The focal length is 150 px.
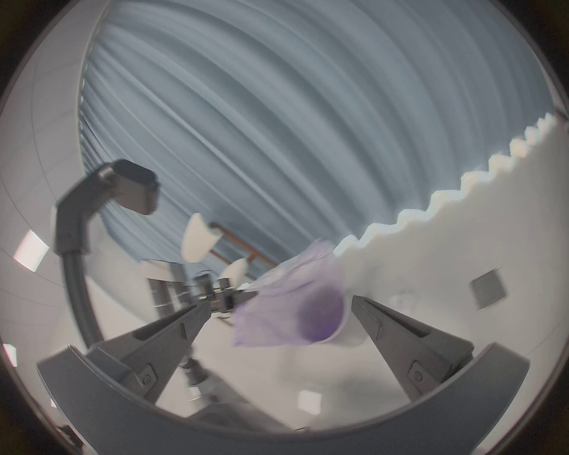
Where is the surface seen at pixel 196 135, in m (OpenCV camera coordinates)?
(-0.422, -0.449, 0.617)

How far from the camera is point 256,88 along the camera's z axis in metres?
0.480

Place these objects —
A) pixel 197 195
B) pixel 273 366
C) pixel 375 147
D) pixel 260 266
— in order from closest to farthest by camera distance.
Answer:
pixel 375 147
pixel 273 366
pixel 197 195
pixel 260 266

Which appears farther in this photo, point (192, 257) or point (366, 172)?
point (192, 257)

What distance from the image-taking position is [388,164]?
0.541m

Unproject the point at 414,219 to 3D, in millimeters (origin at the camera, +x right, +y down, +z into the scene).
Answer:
(657, -43, 632)

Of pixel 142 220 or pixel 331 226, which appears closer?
pixel 331 226

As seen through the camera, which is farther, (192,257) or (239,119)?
(192,257)

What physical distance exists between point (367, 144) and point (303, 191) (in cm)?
38.1

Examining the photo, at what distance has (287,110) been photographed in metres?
0.528

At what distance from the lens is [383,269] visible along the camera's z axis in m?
0.628

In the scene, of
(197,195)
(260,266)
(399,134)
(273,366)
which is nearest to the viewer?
(399,134)

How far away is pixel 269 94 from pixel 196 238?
857mm

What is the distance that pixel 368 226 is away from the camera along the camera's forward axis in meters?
0.821

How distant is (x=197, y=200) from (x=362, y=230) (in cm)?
101.6

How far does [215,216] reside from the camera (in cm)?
94.1

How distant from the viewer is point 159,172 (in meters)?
0.827

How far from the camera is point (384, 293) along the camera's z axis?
55.1cm

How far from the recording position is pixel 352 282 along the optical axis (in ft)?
2.354

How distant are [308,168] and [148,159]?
102.7 centimetres

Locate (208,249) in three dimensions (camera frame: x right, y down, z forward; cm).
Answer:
(-49.8, 14.2, 94.6)

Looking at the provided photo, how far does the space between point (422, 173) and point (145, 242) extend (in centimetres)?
283.4

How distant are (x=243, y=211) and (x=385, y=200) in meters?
0.740
